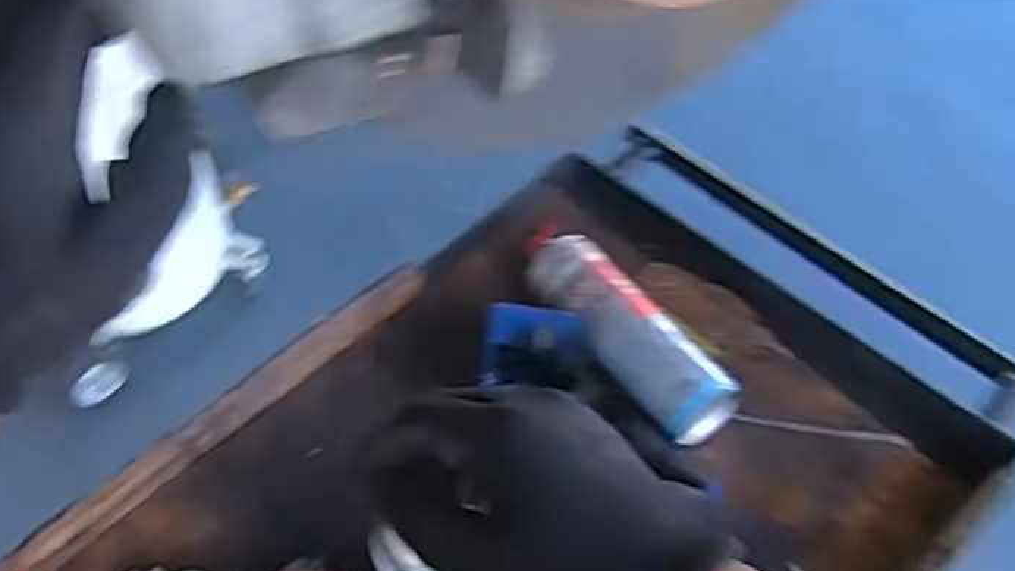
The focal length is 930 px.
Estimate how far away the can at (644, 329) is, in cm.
79.1
